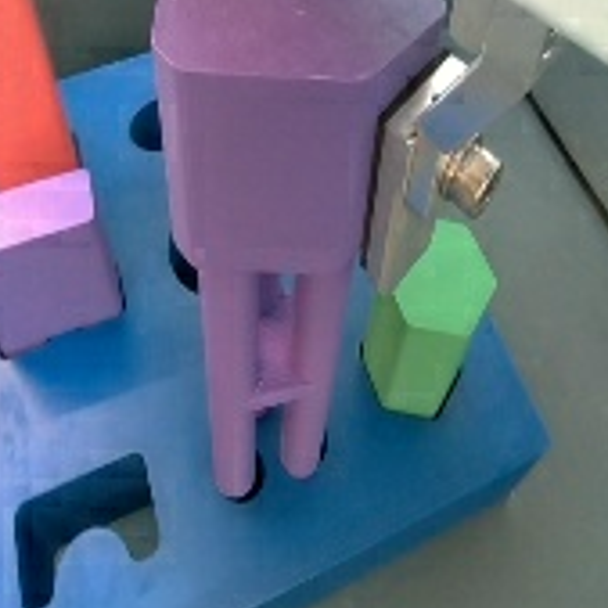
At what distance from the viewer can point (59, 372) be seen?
23.2cm

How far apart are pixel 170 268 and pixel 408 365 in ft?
0.373

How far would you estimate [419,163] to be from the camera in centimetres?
11.0

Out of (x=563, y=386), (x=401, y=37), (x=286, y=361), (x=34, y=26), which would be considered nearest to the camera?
(x=401, y=37)

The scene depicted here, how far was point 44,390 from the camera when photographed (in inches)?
9.01

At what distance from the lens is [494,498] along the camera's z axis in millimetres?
258

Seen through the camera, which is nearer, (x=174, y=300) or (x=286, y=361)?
(x=286, y=361)

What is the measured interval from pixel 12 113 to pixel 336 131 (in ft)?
0.623

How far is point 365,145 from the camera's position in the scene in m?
0.111

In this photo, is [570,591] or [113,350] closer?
[113,350]

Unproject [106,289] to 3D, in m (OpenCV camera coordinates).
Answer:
(-0.082, -0.005, 0.230)

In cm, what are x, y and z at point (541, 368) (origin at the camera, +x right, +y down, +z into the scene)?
(12.6, 2.6, 30.4)

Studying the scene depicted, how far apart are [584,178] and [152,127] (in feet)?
0.869

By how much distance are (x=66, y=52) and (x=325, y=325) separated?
0.251 meters

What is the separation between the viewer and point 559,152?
36.8 cm

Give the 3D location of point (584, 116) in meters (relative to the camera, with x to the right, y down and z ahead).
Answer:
(0.177, -0.089, 0.357)

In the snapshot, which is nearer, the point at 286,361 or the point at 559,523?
the point at 286,361

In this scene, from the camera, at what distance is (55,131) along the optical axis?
0.253 m

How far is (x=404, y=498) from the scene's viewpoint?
221mm

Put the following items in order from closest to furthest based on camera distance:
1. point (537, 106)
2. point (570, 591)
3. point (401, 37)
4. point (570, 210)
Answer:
point (401, 37)
point (570, 591)
point (570, 210)
point (537, 106)

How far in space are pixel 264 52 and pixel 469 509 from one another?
0.196 m

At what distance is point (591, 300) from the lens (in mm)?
324

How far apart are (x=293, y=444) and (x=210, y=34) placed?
0.123m
